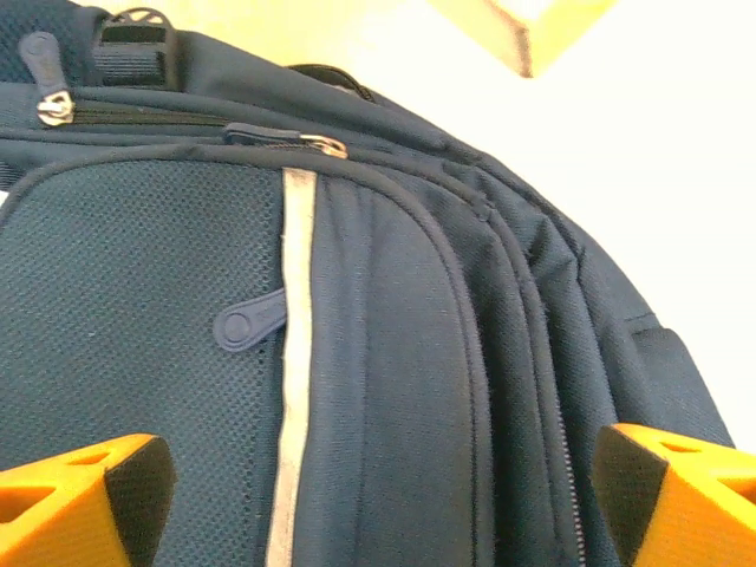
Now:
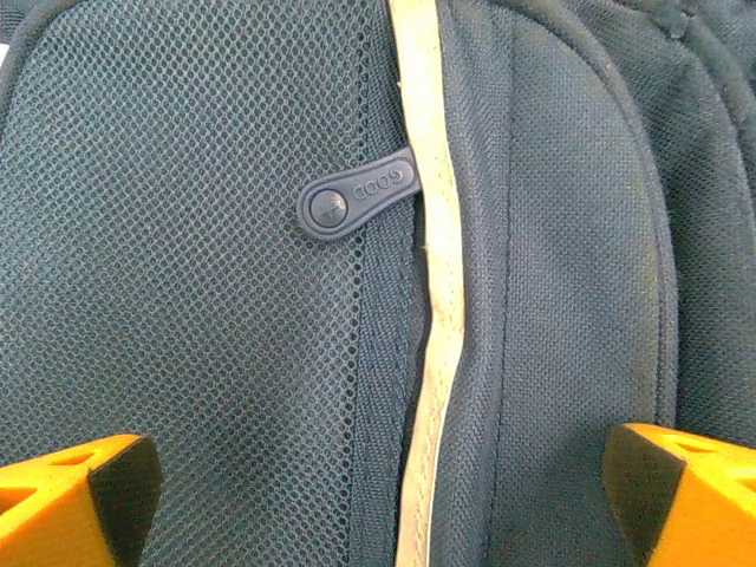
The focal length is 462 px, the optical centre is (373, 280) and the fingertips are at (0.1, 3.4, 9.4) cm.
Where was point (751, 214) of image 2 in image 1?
[528, 342]
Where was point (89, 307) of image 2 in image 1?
[46, 406]
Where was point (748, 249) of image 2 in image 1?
[527, 366]
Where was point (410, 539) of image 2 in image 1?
out of view
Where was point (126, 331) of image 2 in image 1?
[78, 424]
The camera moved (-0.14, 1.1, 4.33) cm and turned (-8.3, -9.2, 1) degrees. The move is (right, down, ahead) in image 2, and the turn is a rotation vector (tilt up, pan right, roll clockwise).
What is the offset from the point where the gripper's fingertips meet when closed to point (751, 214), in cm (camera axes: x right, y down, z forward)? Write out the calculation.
In image 1: (528, 342)
Lens distortion: small
Corrected for the turn = (528, 342) rotated by (8.3, 9.2, -1) degrees = (615, 273)
Parallax in x = 615 - 751 = -136 px
Pixels from centre = 615 - 373 = 242 px
Depth = (focal length * move right - pixels from centre * move ahead) / parallax = (462 * (-0.14) - 242 * 4.33) / (-136) = (-64.68 - 1047.86) / (-136) = -1112.54 / (-136) = 8.2 cm
Right of the camera = (x - centre x) * depth / focal length = (751 - 373) * 8.2 / 462 = 6.7 cm
Down from the camera = (y - centre y) * depth / focal length = (214 - 280) * 8.2 / 462 = -1.2 cm
From the fingertips = (right, down, depth) - fingertips = (6.7, -1.2, 8.2) - (0.1, 3.4, 9.4) = (6.6, -4.6, -1.2) cm
Would closing now pinch that exact spot? no
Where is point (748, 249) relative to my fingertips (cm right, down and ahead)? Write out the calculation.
In image 1: (527, 366)
Lens distortion: small
Corrected for the turn = (527, 366) rotated by (8.3, 9.2, -1) degrees = (613, 298)
Parallax in x = 613 - 748 = -135 px
Pixels from centre = 613 - 373 = 240 px
Depth = (focal length * move right - pixels from centre * move ahead) / parallax = (462 * (-0.14) - 240 * 4.33) / (-135) = (-64.68 - 1039.2) / (-135) = -1103.88 / (-135) = 8.2 cm
Right of the camera = (x - centre x) * depth / focal length = (748 - 373) * 8.2 / 462 = 6.7 cm
Down from the camera = (y - centre y) * depth / focal length = (249 - 280) * 8.2 / 462 = -0.6 cm
From the fingertips = (right, down, depth) - fingertips = (6.7, -0.6, 8.2) - (0.1, 3.4, 9.4) = (6.6, -4.0, -1.2) cm
Would closing now pinch that exact spot? no
